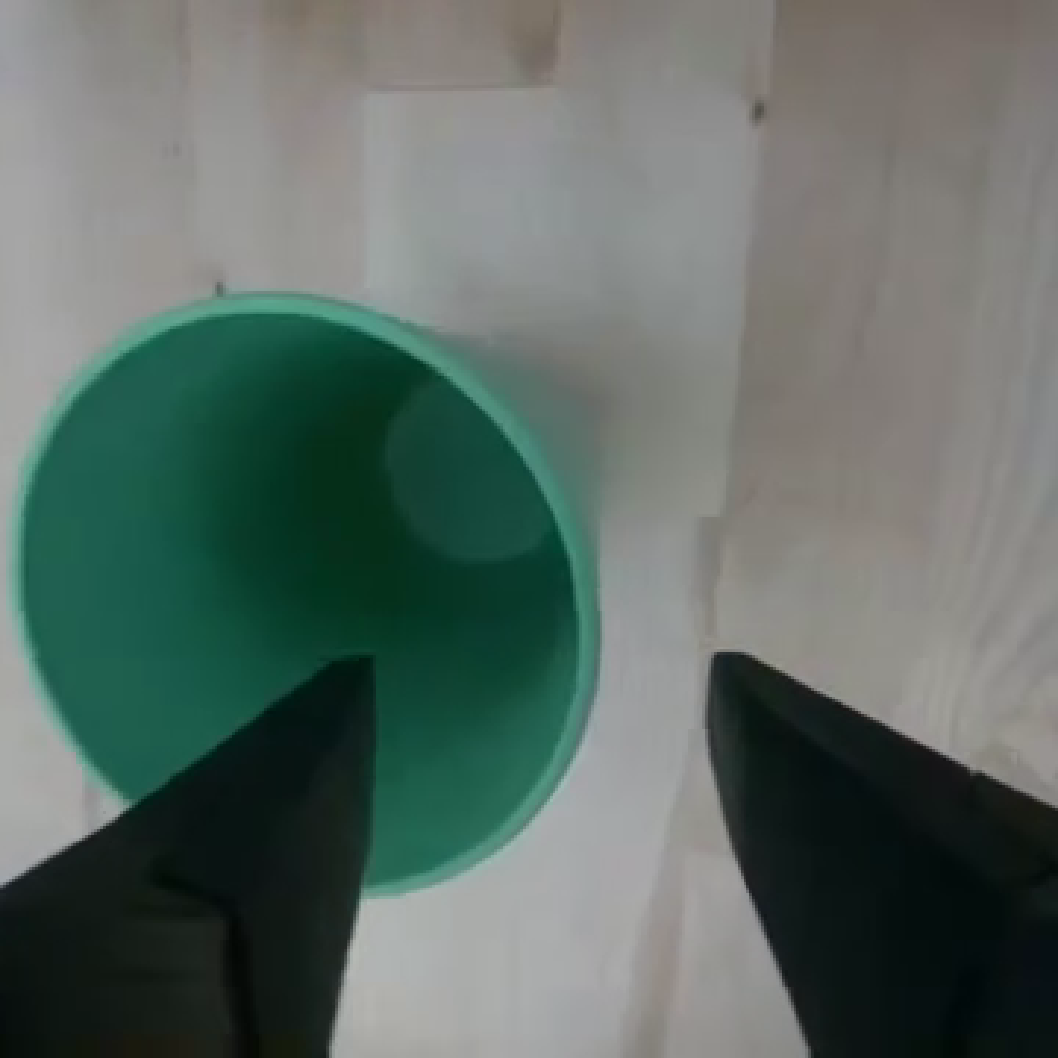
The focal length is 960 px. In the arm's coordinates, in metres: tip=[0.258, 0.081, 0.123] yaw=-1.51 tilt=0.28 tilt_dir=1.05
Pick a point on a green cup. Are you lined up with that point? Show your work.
Green cup: at (271, 545)
Spot straight below the gripper: (629, 515)
Offset right in the image ≈ -0.064 m
Offset up in the image ≈ 0.003 m
Image right, in the arm's axes = (cos(yaw), sin(yaw)) = (cos(-1.51), sin(-1.51)) = (0.061, -0.998)
Image up, in the arm's axes = (-sin(yaw), cos(yaw)) = (0.998, 0.061)
Move = offset right * image right + offset up * image up = -0.064 * (0.061, -0.998) + 0.003 * (0.998, 0.061) = (-0.001, 0.064) m
Goal = tip + move = (0.258, 0.081) + (-0.001, 0.064) = (0.257, 0.145) m
Length of the move = sqrt((-0.001)^2 + 0.064^2) = 0.064 m
Lined up (within 0.02 m)? 0.064 >= 0.02, so no
